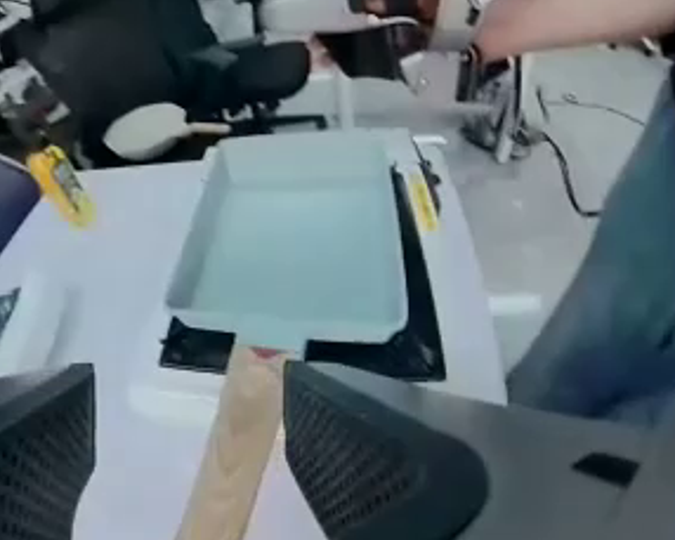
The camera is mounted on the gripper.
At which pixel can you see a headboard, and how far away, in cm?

I can't find the headboard in this picture.

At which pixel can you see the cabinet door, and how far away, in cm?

This photo doesn't show any cabinet door.

depth from camera for the pan at [298, 239]

31.6 cm

Where in the image can you see a handle?

[218, 508]

